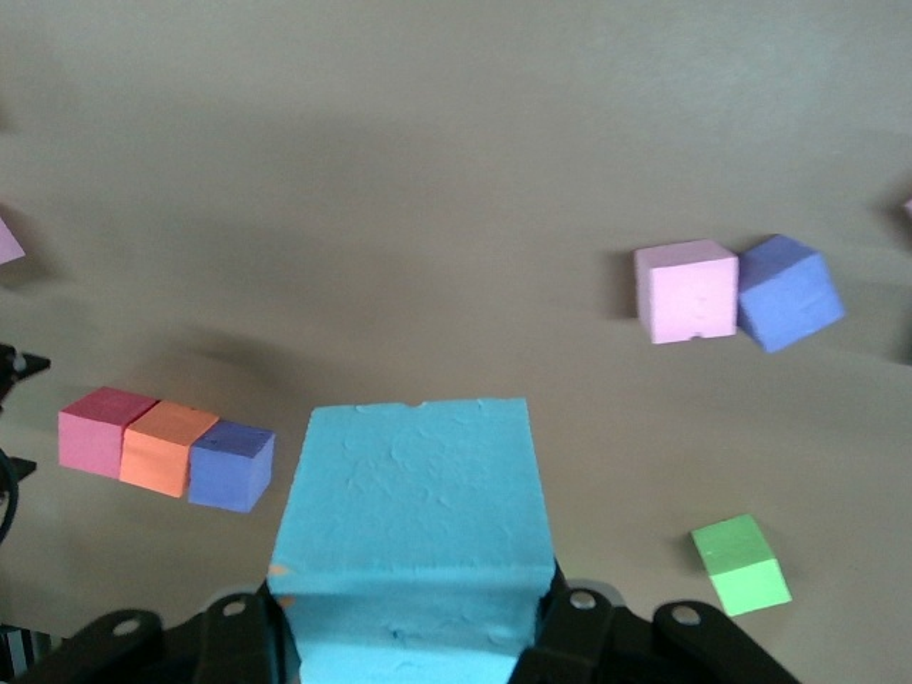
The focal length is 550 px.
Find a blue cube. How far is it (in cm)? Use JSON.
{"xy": [790, 299], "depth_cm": 40.3}
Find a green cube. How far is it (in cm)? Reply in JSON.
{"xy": [743, 566], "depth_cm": 51.4}
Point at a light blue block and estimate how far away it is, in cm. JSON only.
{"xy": [413, 559], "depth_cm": 11.6}
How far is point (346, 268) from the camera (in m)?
0.48
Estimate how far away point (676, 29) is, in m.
0.39
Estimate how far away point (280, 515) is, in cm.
61.1
